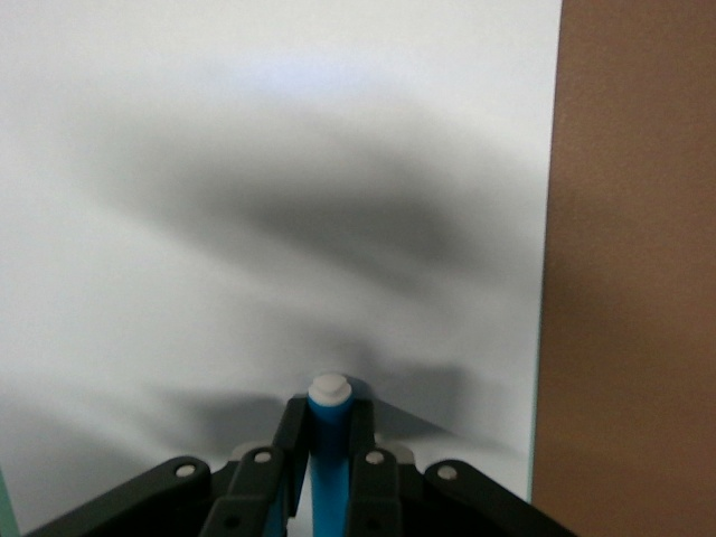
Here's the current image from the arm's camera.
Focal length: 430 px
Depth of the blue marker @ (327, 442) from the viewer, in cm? The camera is 14.8 cm from the blue marker @ (327, 442).
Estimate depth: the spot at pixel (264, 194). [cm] The camera is 14.2 cm from the spot at pixel (264, 194).
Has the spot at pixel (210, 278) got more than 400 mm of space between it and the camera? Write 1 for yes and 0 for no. 0
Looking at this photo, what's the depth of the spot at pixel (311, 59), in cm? The depth is 13.1 cm.
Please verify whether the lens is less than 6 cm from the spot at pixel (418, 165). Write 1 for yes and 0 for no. 0
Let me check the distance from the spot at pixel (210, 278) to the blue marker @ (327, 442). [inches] 2.7 in
